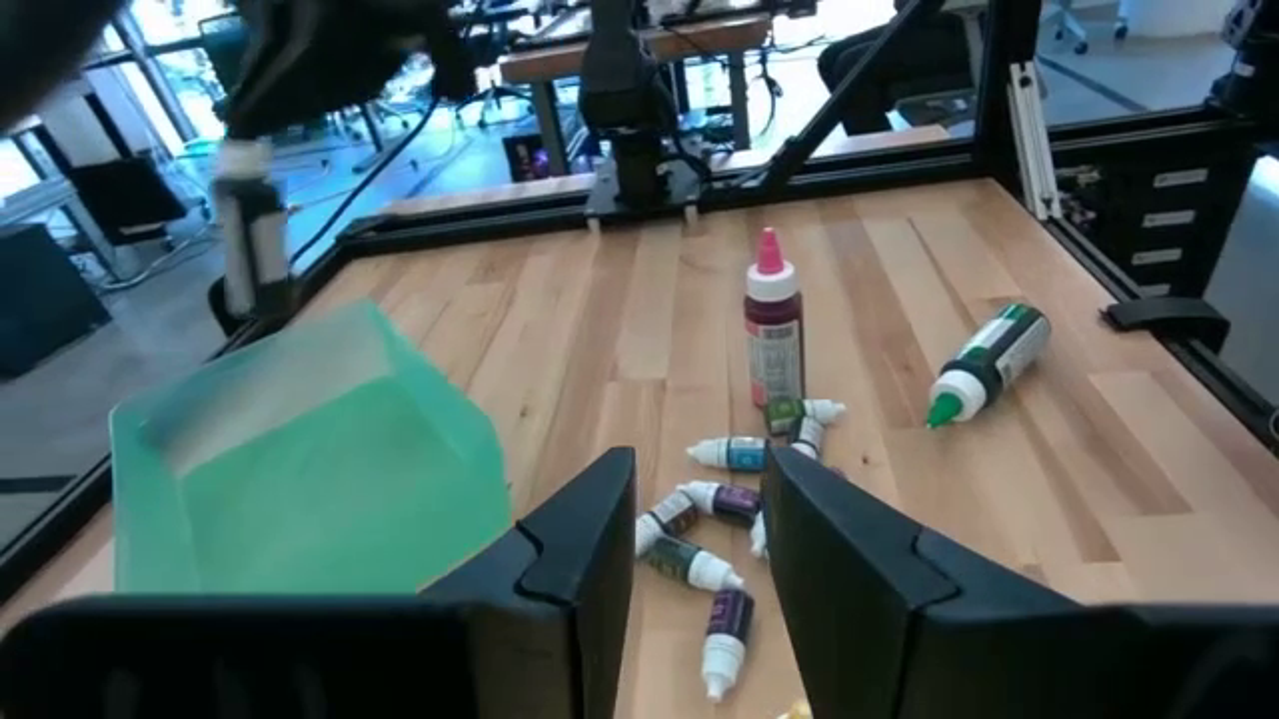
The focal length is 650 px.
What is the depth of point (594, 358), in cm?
50.8
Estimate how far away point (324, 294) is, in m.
0.70
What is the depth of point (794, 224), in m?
0.64
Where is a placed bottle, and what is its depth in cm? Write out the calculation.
Position in the image: (1006, 346)
Edges: (962, 348), (1003, 388)
Size in pixels = sqrt((1003 - 962)**2 + (388 - 348)**2) = 57 px
Real size ~ 3.2 cm
Distance = focal length * real size / size in pixels = 650 * 3.2 / 57 = 36.5 cm
